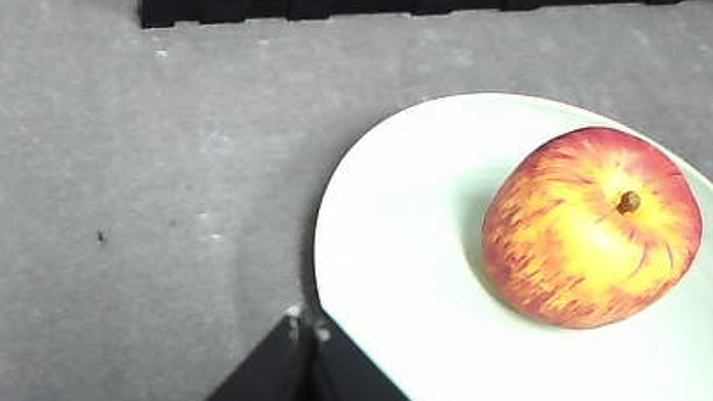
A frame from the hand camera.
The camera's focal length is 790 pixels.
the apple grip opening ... 0.080 m
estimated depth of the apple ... 0.282 m
